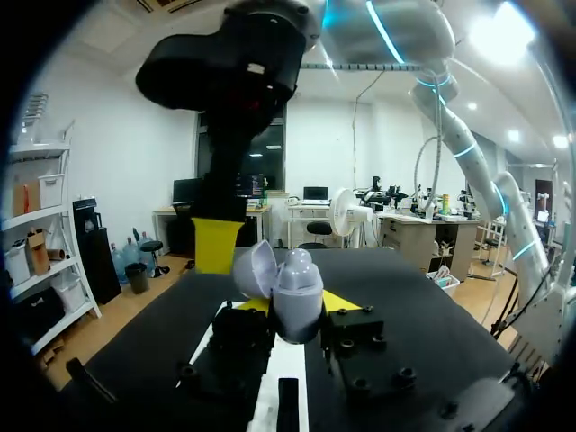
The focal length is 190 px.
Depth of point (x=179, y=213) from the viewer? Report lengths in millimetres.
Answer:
1717 millimetres.
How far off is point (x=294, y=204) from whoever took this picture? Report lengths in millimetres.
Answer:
2397 millimetres.
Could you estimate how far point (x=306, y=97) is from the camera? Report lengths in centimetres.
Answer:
262.3 centimetres.
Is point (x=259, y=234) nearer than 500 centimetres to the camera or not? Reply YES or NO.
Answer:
YES.
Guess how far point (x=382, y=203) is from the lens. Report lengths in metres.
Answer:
1.752 metres.
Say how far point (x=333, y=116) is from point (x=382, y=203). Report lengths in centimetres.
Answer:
174.8 centimetres.
